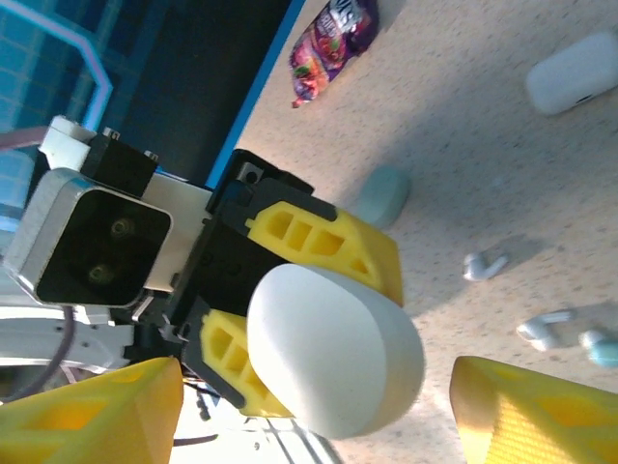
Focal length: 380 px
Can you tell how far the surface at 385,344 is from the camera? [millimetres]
About 96 mm.
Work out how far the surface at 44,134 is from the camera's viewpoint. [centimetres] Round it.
15 cm or so.
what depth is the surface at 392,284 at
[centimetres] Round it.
Approximately 13 cm.
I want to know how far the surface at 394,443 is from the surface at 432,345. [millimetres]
Around 88 mm.
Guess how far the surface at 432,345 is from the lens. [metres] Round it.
I'd estimate 0.31 m.
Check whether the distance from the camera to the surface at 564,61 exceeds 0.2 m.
Yep
